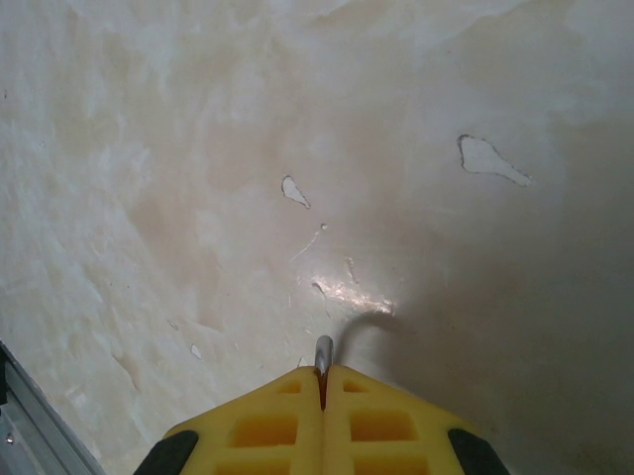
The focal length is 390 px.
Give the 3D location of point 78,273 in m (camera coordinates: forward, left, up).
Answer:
(0.207, 0.128, -0.017)

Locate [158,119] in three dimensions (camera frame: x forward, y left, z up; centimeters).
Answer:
(14.6, 6.0, 4.6)

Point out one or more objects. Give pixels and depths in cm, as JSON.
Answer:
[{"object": "metal key", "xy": [324, 348], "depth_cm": 10.7}]

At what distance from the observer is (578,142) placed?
7.0 cm

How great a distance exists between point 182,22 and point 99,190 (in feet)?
0.297

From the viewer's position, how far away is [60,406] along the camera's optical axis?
0.821 feet

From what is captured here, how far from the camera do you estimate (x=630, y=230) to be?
6.8 centimetres

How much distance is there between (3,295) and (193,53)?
27.7 centimetres

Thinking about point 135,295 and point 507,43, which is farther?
point 135,295

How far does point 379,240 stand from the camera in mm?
98

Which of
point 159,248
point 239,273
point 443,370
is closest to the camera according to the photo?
point 443,370

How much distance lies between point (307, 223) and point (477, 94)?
5.3 cm

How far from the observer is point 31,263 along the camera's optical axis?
0.248 meters

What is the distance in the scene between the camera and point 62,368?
239 mm

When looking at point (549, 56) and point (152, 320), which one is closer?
point (549, 56)

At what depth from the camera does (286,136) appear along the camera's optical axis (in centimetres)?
11.0

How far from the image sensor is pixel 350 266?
0.341ft
